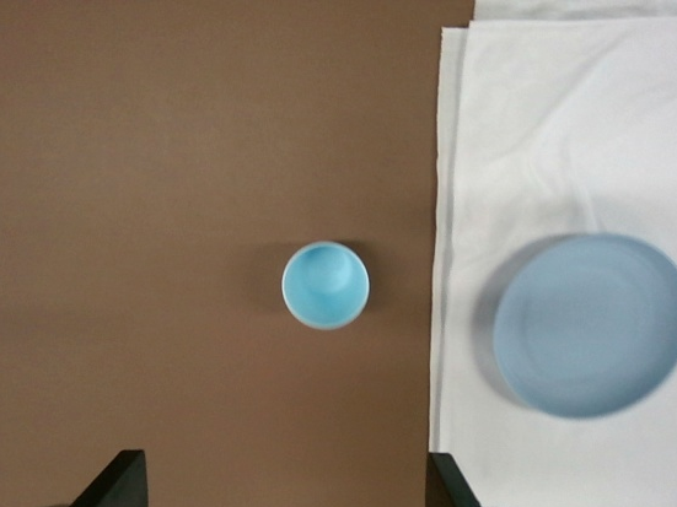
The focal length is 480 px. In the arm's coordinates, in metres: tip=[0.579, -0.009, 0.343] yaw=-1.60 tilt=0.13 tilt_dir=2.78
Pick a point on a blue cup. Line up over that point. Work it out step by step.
Blue cup: at (324, 279)
Where the gripper would land: (319, 294)
Offset right in the picture ≈ 0.007 m
Offset up in the picture ≈ 0.015 m
Picture right, in the arm's axes = (cos(yaw), sin(yaw)) = (cos(-1.60), sin(-1.60)) = (-0.029, -1.000)
Picture up, in the arm's axes = (-sin(yaw), cos(yaw)) = (1.000, -0.029)
Move = offset right * picture right + offset up * picture up = 0.007 * (-0.029, -1.000) + 0.015 * (1.000, -0.029) = (0.015, -0.007) m
Target = tip + move = (0.579, -0.009) + (0.015, -0.007) = (0.594, -0.016) m
Distance to move = sqrt(0.015^2 + (-0.007)^2) = 0.017 m
Lined up to begin with (within 0.02 m)? 0.017 < 0.02, so yes
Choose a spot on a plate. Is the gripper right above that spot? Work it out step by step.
Plate: at (595, 316)
Where the gripper would land: (319, 294)
Offset right in the picture ≈ 0.286 m
Offset up in the picture ≈ -0.028 m
Picture right, in the arm's axes = (cos(yaw), sin(yaw)) = (cos(-1.60), sin(-1.60)) = (-0.029, -1.000)
Picture up, in the arm's axes = (-sin(yaw), cos(yaw)) = (1.000, -0.029)
Move = offset right * picture right + offset up * picture up = 0.286 * (-0.029, -1.000) + (-0.028) * (1.000, -0.029) = (-0.036, -0.285) m
Target = tip + move = (0.579, -0.009) + (-0.036, -0.285) = (0.543, -0.294) m
Distance to move = sqrt((-0.036)^2 + (-0.285)^2) = 0.287 m
Lined up (within 0.02 m)? 0.287 >= 0.02, so no
